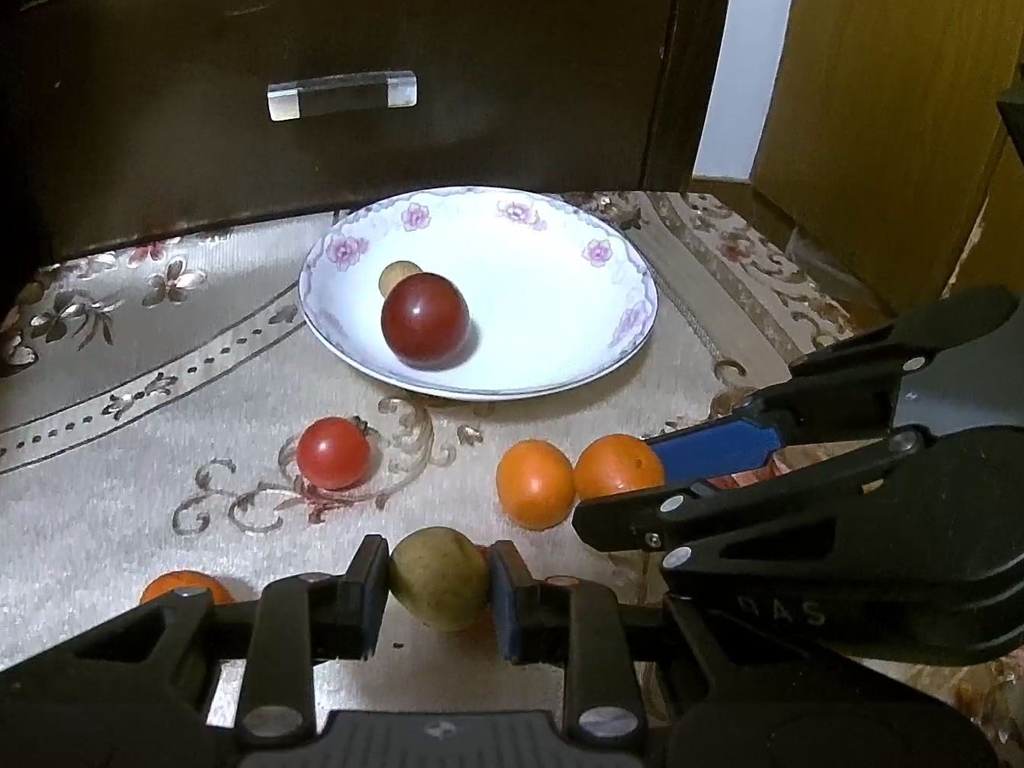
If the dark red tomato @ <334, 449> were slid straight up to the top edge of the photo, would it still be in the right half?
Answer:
No
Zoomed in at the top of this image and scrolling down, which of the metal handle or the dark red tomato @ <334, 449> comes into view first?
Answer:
The metal handle
